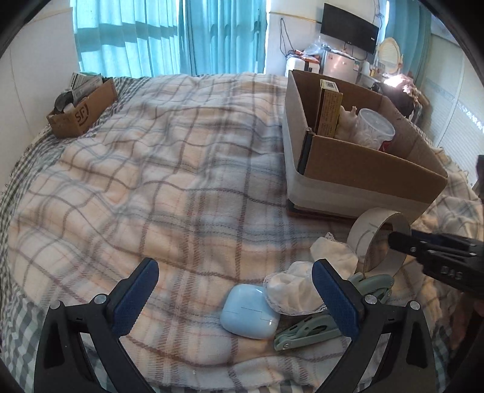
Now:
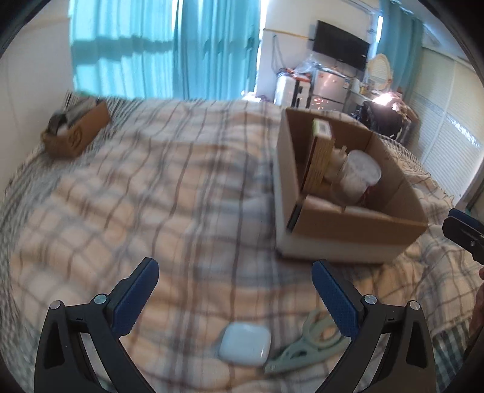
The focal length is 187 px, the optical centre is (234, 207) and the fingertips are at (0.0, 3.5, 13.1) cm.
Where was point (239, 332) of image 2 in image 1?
[244, 296]
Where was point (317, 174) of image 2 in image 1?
[328, 130]
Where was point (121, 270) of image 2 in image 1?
[119, 226]
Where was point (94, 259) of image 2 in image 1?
[92, 215]
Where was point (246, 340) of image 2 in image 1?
[253, 306]
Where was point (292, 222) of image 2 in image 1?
[302, 162]
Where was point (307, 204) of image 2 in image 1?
[318, 137]
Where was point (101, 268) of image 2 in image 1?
[97, 223]
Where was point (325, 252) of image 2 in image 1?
[340, 204]
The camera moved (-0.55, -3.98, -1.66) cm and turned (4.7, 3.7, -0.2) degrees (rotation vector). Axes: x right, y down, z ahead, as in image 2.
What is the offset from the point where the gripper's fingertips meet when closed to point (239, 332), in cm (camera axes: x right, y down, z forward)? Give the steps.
In image 1: (244, 296)
Lens distortion: too large to triangulate
Estimated depth ~ 16.0 cm
Right of the camera ~ 0.5 cm
Down from the camera ~ 12.9 cm
Offset = (right, down, depth) - fingertips = (0.5, 12.9, 16.0) - (0.0, 3.5, 13.1) = (0.5, 9.4, 2.9) cm
Between the fingers? no
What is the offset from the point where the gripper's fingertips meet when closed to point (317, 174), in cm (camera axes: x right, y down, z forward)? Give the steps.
In image 1: (328, 130)
Lens distortion: too large to triangulate
Estimated depth ~ 26.5 cm
Right of the camera ~ 12.8 cm
Down from the camera ~ -5.0 cm
Offset = (right, down, depth) - fingertips = (12.8, -5.0, 26.5) - (0.0, 3.5, 13.1) = (12.8, -8.5, 13.4) cm
Between the fingers? no
